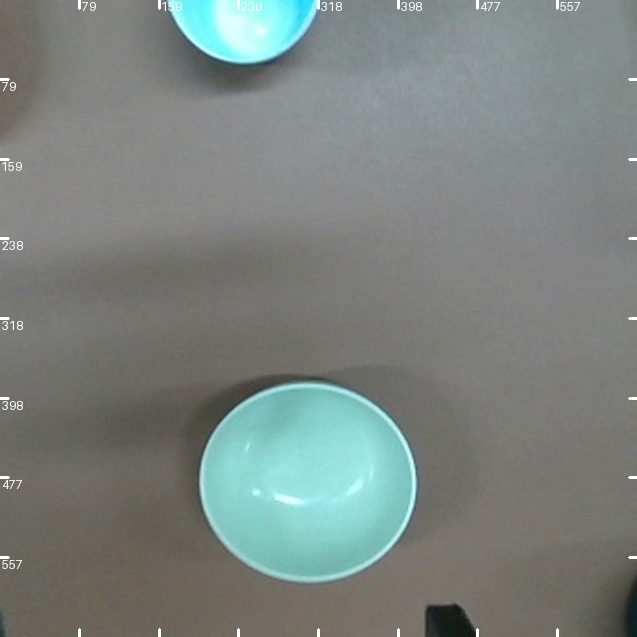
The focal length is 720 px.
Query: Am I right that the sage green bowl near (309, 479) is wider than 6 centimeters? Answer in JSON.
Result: {"estimate": true}
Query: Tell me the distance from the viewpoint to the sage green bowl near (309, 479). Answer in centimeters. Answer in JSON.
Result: {"estimate_cm": 49.1}
